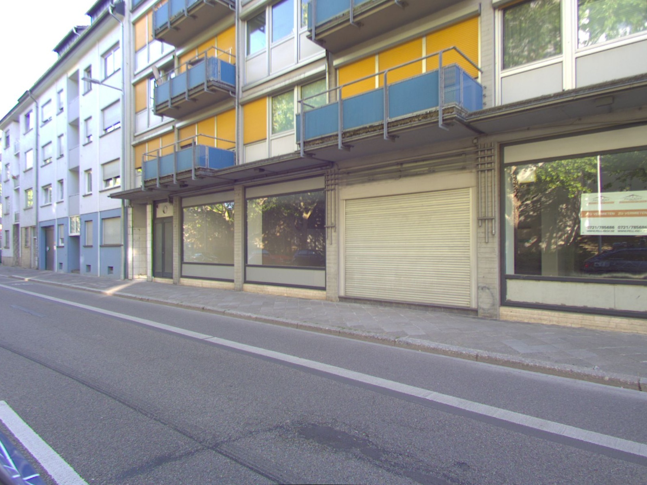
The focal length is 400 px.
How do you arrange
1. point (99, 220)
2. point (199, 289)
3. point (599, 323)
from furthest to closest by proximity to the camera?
point (99, 220)
point (199, 289)
point (599, 323)

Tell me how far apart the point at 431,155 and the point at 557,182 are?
544 cm

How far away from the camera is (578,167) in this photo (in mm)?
8109

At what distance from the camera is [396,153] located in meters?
9.27

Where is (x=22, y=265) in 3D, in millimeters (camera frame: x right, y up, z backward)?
(-23924, -1761, -31723)

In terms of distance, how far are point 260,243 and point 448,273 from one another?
22.7ft

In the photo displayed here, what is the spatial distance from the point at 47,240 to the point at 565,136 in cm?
3167

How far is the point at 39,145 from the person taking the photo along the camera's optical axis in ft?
93.9

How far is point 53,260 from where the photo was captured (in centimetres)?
2726

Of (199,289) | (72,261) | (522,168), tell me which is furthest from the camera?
(72,261)

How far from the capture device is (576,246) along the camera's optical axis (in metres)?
13.7

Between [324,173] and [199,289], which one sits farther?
[199,289]

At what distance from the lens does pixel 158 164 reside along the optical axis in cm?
1383

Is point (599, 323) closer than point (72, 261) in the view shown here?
Yes

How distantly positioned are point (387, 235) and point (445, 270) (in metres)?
1.62

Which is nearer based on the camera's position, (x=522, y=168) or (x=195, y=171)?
(x=522, y=168)

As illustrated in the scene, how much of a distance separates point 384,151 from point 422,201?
1473 millimetres

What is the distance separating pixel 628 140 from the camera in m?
6.59

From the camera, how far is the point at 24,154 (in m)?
31.2

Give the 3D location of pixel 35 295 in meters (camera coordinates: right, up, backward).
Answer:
(-10.27, -1.85, -14.27)

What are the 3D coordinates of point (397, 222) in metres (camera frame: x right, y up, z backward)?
(1.72, 0.44, -9.38)

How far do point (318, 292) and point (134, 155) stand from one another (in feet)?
41.2

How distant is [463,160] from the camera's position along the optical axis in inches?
330
